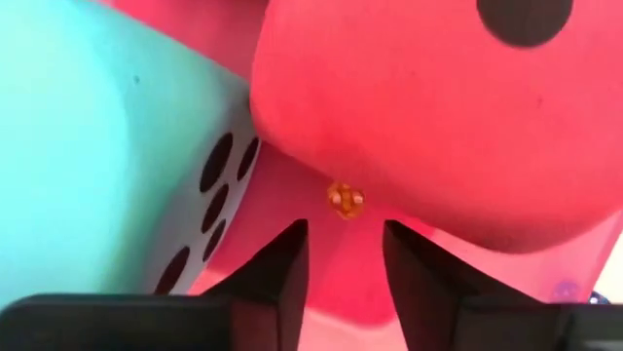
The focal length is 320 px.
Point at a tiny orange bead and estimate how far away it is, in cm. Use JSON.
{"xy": [345, 199], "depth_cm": 12.8}
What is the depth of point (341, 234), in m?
0.13
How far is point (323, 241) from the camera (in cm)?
13.4
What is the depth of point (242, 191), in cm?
12.3
